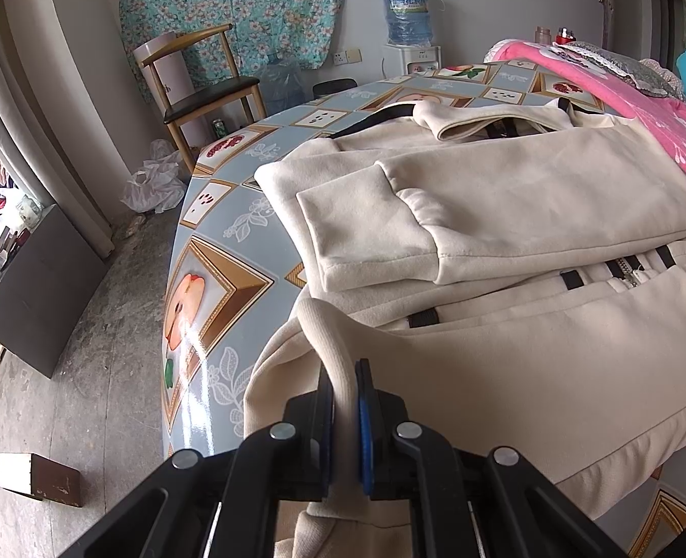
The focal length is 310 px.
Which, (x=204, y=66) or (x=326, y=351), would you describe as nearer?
(x=326, y=351)

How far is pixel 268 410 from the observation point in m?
0.139

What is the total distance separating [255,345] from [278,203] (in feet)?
0.387

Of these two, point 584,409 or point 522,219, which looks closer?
point 584,409

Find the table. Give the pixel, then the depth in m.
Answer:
(217, 269), 0.230 m

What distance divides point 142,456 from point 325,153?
31.20 inches

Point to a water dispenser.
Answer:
(410, 19)

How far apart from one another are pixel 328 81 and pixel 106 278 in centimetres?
148.3

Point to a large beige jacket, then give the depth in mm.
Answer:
(516, 191), 210 mm

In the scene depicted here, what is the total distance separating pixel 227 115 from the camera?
152.4cm

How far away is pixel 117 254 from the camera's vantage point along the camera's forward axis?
1124 mm

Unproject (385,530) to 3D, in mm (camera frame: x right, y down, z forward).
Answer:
(16, 92, 87)

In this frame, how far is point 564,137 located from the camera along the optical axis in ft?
0.773

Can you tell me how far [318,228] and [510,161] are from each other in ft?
0.593

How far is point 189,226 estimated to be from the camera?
0.300 meters

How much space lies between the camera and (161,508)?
0.146 feet

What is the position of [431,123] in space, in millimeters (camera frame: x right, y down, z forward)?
(85, -150, 268)

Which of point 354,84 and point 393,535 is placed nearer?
point 393,535

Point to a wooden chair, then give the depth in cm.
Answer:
[206, 89], 108.0 cm

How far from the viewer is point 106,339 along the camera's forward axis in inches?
32.31

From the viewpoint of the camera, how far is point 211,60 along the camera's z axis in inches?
51.40
